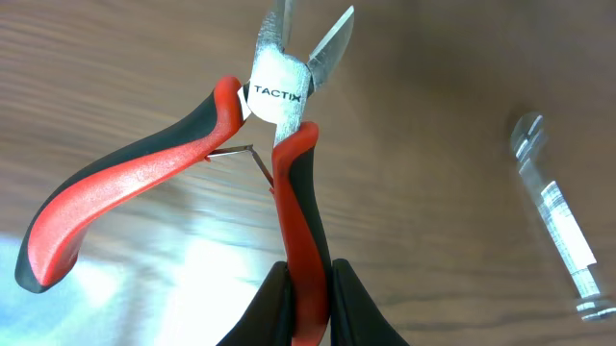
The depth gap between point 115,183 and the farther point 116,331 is 0.158 meters.
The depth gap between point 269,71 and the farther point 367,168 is 0.157 meters.
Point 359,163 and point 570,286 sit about 0.197 meters from each other.
